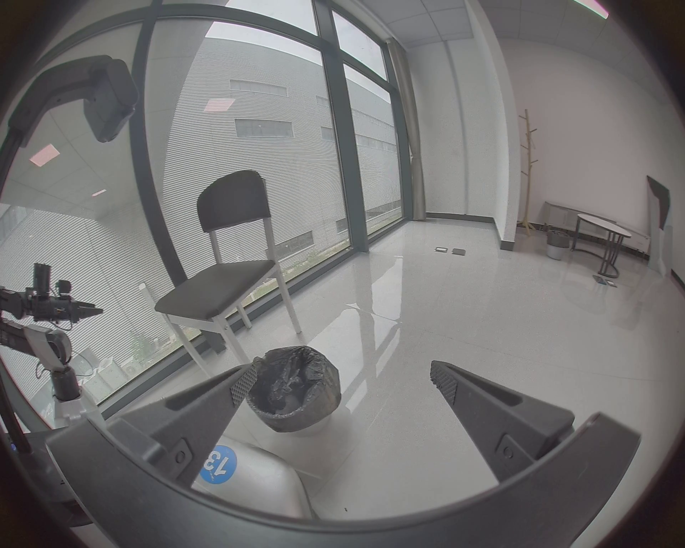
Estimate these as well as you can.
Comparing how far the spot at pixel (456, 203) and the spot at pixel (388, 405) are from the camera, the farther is the spot at pixel (456, 203).
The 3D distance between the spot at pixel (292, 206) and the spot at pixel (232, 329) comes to 918 mm.
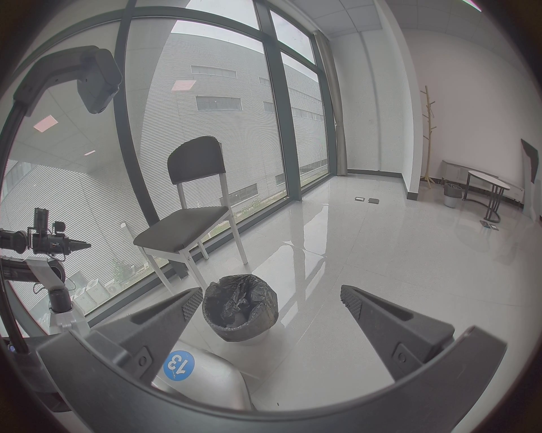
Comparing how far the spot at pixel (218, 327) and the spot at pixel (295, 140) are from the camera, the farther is the spot at pixel (295, 140).
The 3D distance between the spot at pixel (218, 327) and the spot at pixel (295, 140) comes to 1741 mm.
